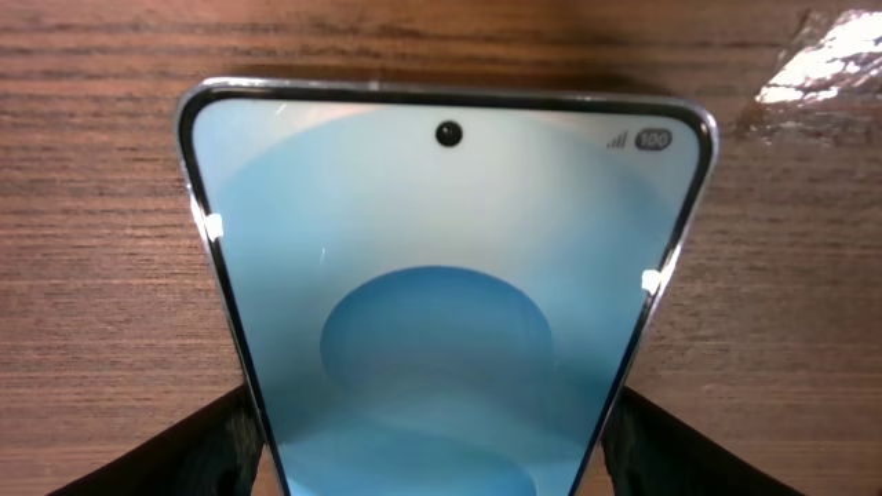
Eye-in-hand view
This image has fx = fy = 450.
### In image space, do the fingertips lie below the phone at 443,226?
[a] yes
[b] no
[a] yes

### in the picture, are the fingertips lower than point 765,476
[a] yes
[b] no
[b] no

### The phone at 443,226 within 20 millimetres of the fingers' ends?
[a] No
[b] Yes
[a] No

